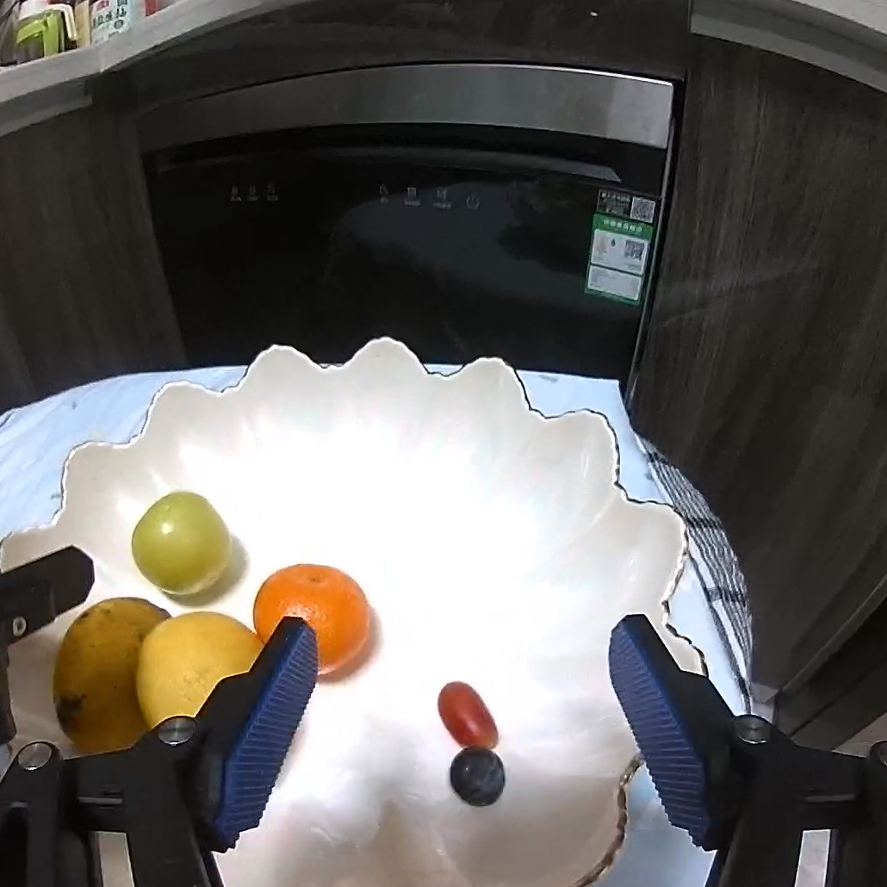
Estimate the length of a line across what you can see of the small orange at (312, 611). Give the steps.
Actual span ≈ 4.7 cm
Endpoints: (263, 582), (367, 643)
Span in pixels = √((367 - 263)² + (643 - 582)²) = 121 px
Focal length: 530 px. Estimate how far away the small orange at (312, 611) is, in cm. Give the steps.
Depth = focal length · actual span / span in pixels = 530 · 4.7 / 121 = 20.6 cm
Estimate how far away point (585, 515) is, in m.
0.22
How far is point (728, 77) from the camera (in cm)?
23.5
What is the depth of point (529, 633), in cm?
21.7
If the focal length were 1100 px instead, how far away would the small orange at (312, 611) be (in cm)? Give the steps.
Depth = focal length · actual span / span in pixels = 1100 · 4.7 / 121 = 42.7 cm
